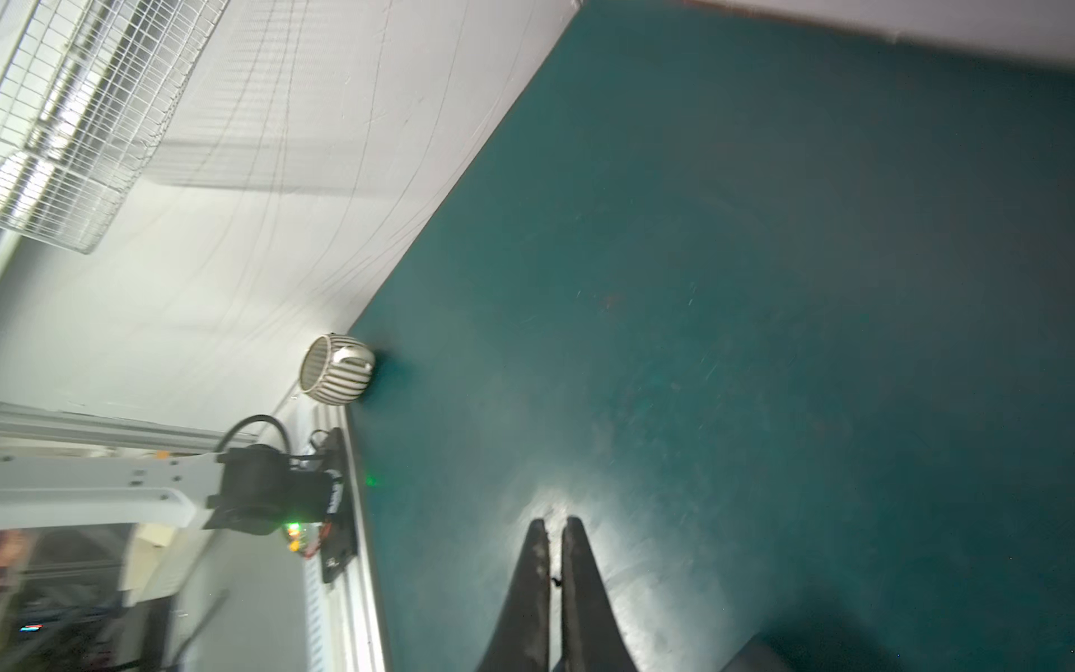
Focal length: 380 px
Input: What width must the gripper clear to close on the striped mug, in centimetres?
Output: 11.4
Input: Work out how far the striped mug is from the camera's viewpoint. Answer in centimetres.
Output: 56.5
